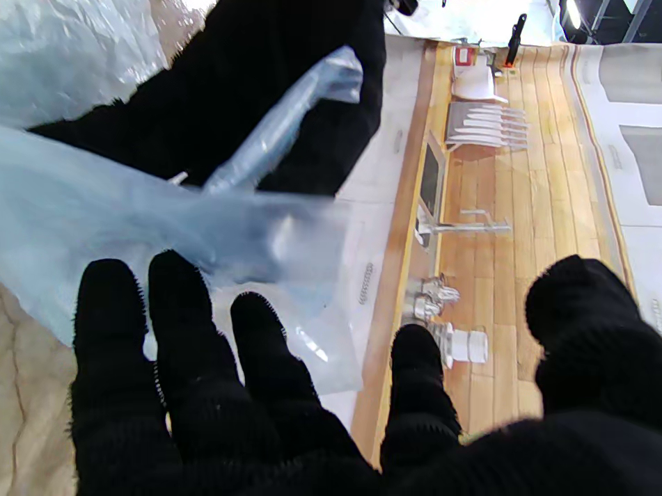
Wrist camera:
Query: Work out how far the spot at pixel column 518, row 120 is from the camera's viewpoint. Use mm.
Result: 802
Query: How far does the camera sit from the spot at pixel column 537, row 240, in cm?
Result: 61.4
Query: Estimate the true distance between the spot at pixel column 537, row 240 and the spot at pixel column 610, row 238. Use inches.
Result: 3.9
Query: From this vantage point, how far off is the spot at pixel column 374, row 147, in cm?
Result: 85.9
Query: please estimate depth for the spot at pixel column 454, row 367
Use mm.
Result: 518
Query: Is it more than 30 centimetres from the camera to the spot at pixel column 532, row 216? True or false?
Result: True.
